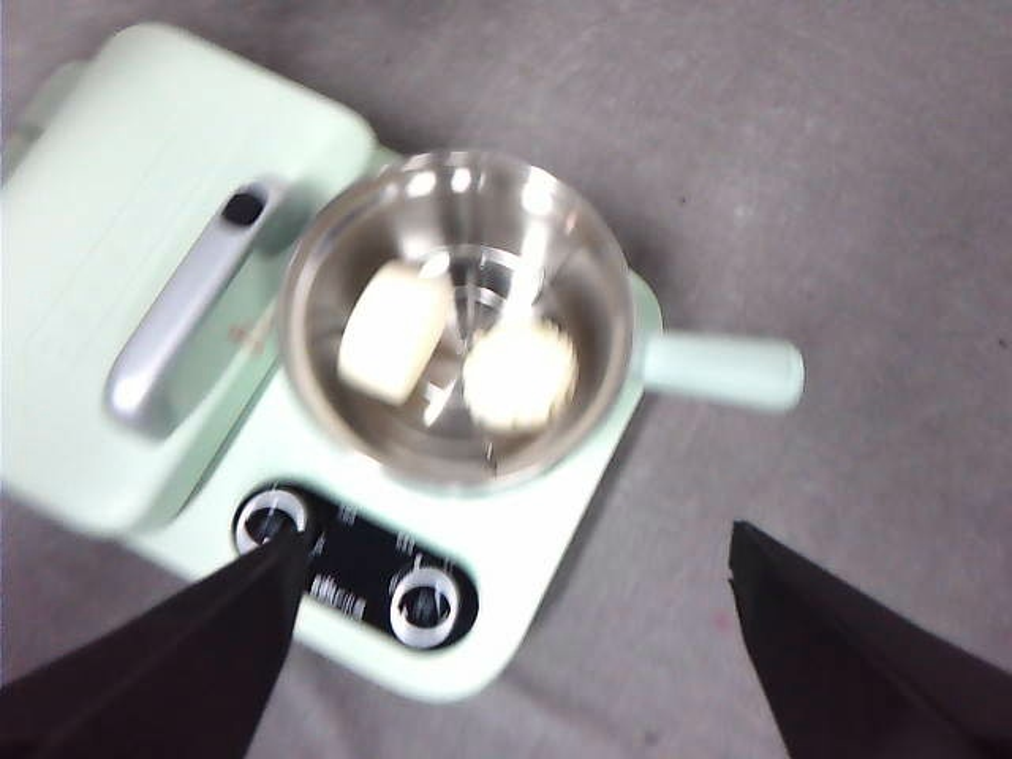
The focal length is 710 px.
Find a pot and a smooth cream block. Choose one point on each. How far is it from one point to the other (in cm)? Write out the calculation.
Pot: pixel (454, 318), depth ≈ 33.9 cm
Smooth cream block: pixel (389, 329), depth ≈ 31.4 cm
Gap across the image ≈ 2.7 cm
Depth gap = 33.9 - 31.4 = 2.5 cm
Straight-line distance = √(gap across the image² + depth gap²) = √(2.7² + 2.5²) = 3.7 cm
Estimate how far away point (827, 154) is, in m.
0.489
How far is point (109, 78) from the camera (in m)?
0.378
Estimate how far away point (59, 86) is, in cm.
38.7
